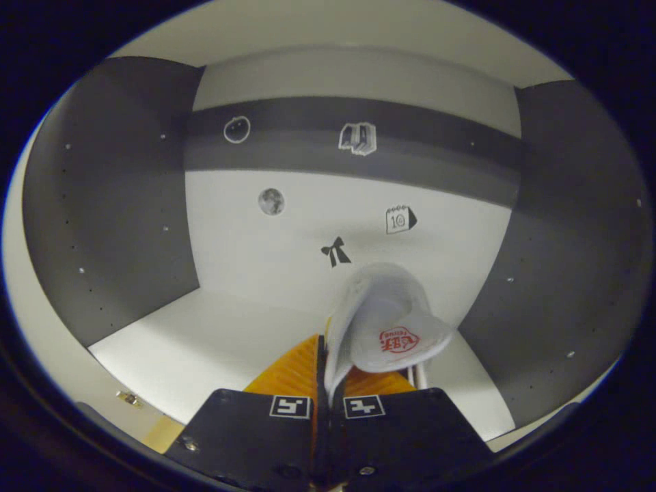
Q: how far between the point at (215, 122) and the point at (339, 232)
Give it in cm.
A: 25.9 centimeters.
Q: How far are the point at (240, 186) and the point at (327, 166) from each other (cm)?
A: 12.4 centimeters.
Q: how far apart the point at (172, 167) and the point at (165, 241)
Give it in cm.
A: 12.7 centimeters.
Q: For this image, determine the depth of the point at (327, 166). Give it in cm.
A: 24.6 centimeters.
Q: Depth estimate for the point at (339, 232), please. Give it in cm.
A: 27.6 centimeters.
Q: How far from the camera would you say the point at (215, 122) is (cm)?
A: 23.8 centimeters.
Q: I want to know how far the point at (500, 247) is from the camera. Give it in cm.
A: 24.2 centimeters.
